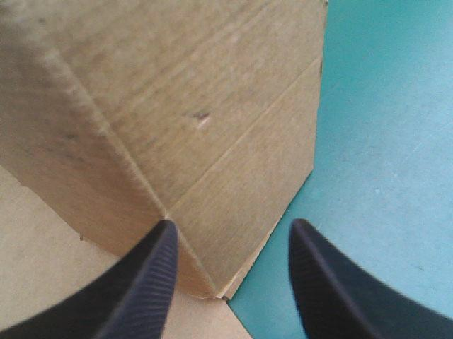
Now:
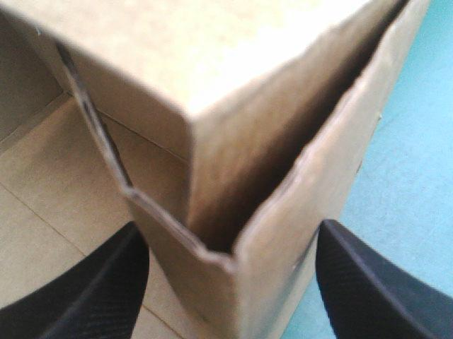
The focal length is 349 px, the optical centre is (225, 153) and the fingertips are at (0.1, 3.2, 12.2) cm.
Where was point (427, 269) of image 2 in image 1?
[409, 184]
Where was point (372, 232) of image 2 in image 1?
[354, 154]
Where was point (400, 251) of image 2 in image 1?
[383, 171]
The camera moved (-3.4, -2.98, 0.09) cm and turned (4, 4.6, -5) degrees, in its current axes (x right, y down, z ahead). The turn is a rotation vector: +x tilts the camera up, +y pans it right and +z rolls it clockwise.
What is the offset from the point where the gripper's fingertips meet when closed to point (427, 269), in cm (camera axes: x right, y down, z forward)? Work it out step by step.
Match in image 1: (409, 184)
Lens distortion: small
Without the rotation = (409, 184) rotated by (-4, -4.6, 5) degrees = (372, 221)
Shift in x = 372 - 427 = -55 px
Pixels from centre = 372 - 225 = 147 px
Depth = (focal length * move right - pixels from centre * move ahead) / shift = (349 * (-3.4) - 147 * 0.09) / (-55) = (-1186.6 - 13.23) / (-55) = -1199.83 / (-55) = 21.8 cm
Right of the camera = (x - centre x) * depth / focal length = (427 - 225) * 21.8 / 349 = 12.6 cm
Down from the camera = (y - centre y) * depth / focal length = (269 - 153) * 21.8 / 349 = 7.2 cm
From the fingertips = (right, down, depth) - fingertips = (12.6, 7.2, 21.8) - (0.1, 3.2, 12.2) = (12.5, 4.0, 9.6) cm
If I closed now, would that point be between the fingertips? no
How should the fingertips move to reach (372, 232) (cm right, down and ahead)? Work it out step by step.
Match in image 1: (354, 154)
Lens distortion: small
Without the rotation = (354, 154) rotated by (-4, -4.6, 5) degrees = (322, 188)
Shift in x = 322 - 372 = -50 px
Pixels from centre = 322 - 225 = 97 px
Depth = (focal length * move right - pixels from centre * move ahead) / shift = (349 * (-3.4) - 97 * 0.09) / (-50) = (-1186.6 - 8.73) / (-50) = -1195.33 / (-50) = 23.9 cm
Right of the camera = (x - centre x) * depth / focal length = (372 - 225) * 23.9 / 349 = 10.1 cm
Down from the camera = (y - centre y) * depth / focal length = (232 - 153) * 23.9 / 349 = 5.4 cm
From the fingertips = (right, down, depth) - fingertips = (10.1, 5.4, 23.9) - (0.1, 3.2, 12.2) = (10.0, 2.2, 11.7) cm
If I closed now, would that point be between the fingertips? no
